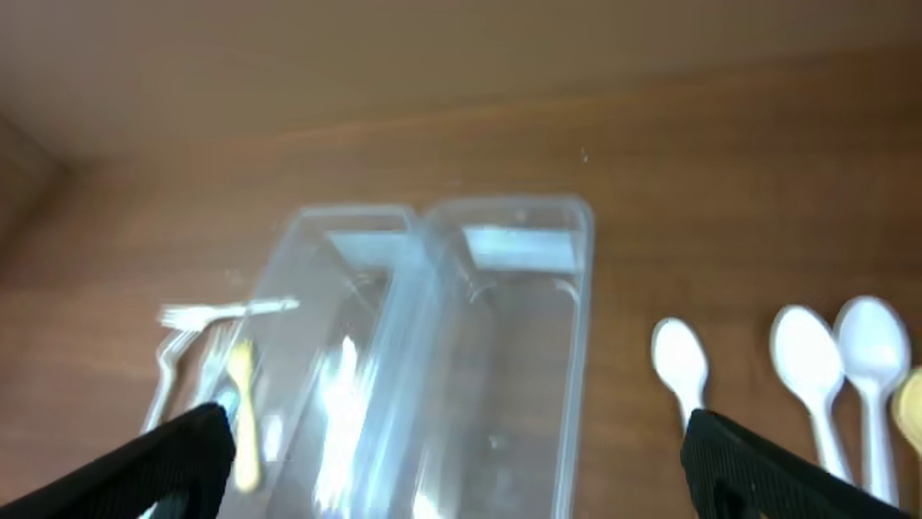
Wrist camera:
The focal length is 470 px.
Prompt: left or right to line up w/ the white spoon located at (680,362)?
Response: right

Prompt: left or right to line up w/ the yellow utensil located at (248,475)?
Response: left

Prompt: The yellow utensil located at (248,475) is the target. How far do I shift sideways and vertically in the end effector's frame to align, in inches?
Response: left 7.3 inches / down 10.7 inches

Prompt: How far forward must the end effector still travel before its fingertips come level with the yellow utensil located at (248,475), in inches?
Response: 8.6 inches

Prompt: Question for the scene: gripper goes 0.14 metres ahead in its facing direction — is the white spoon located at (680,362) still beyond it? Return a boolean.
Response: true

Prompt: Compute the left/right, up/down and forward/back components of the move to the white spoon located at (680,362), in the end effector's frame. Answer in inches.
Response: right 6.4 inches / down 5.6 inches / forward 8.2 inches

